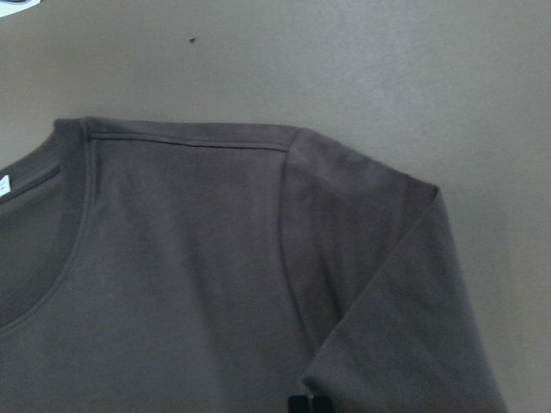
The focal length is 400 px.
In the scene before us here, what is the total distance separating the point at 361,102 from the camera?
0.212 m

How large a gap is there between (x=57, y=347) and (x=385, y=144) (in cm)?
21.8

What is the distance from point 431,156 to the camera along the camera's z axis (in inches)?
7.87

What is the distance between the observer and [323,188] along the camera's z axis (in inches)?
8.21

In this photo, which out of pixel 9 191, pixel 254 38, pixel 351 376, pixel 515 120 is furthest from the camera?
pixel 9 191

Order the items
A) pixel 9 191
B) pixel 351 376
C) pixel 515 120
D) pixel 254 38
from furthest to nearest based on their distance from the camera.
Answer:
pixel 9 191, pixel 254 38, pixel 515 120, pixel 351 376

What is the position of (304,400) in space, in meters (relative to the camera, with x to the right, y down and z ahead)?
(0.011, 0.076, 0.155)

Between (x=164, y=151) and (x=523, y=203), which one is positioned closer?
(x=523, y=203)

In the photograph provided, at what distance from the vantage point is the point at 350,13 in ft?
0.721

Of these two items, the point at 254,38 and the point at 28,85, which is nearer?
the point at 254,38

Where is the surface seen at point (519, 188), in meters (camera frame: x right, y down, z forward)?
(0.116, -0.008, 0.189)

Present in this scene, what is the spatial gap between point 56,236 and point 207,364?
0.121 meters

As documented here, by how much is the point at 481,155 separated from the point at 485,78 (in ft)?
0.130

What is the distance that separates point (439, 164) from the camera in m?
0.199

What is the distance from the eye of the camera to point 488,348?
183 mm

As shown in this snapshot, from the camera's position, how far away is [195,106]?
234mm

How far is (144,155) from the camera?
0.770 ft

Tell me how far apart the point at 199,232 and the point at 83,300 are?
8.1 cm

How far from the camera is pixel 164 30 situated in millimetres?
244

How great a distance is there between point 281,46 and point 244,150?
6.3 centimetres

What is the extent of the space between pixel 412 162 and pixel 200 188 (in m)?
0.115

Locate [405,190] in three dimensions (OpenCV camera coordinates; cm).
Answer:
(6.5, -0.7, 19.9)

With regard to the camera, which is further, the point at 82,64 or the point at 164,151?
the point at 82,64
